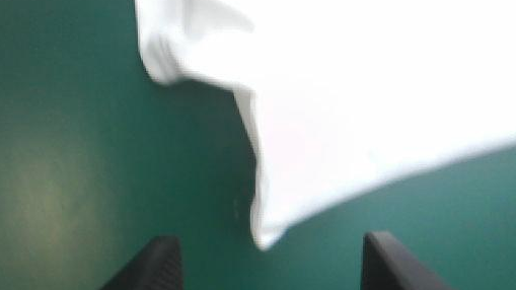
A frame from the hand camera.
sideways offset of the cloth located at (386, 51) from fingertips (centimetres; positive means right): 5.0
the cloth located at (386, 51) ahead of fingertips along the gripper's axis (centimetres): 11.4
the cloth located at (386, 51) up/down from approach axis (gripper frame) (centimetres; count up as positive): 3.0
